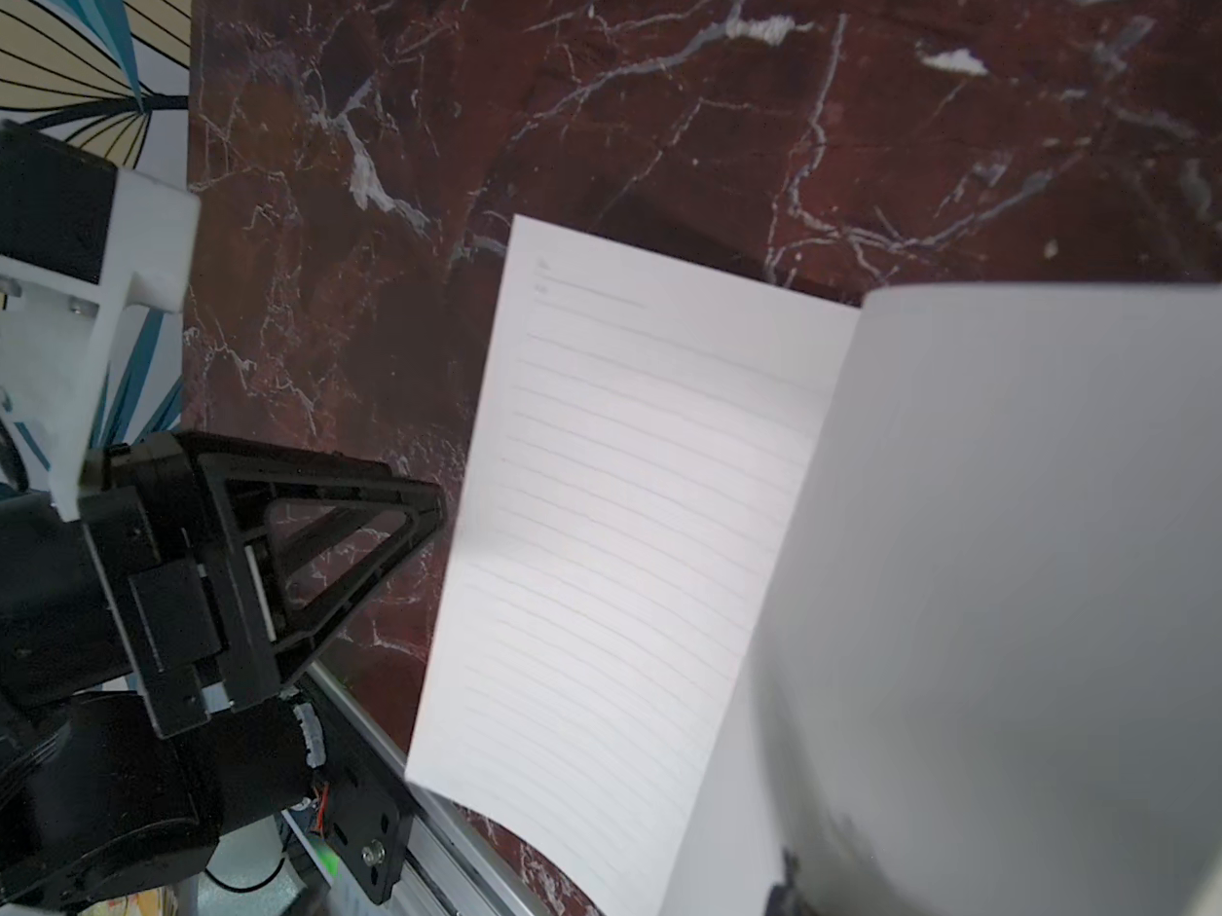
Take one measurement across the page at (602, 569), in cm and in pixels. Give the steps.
Actual size ≈ 22.1 cm
Edge pixels: (528, 841), (687, 264)
Apparent size = √((687 − 528)² + (841 − 264)²) = 599 px
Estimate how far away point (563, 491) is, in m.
0.249
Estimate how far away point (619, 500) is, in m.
0.232
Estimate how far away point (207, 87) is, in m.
0.414
